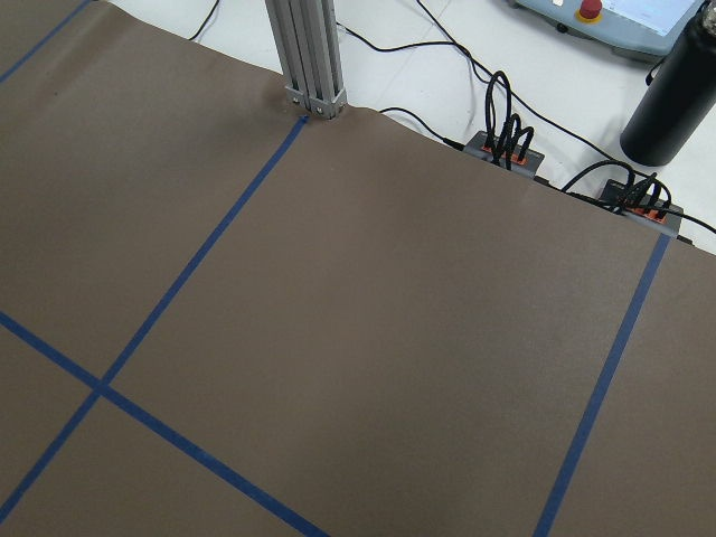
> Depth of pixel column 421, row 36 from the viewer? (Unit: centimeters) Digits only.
79.8
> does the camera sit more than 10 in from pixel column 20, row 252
Yes.
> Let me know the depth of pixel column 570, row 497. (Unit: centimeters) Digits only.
41.6
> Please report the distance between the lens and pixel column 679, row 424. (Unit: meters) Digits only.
0.434
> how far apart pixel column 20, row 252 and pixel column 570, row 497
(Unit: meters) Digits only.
0.587
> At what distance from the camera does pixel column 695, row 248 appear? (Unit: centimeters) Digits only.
50.0
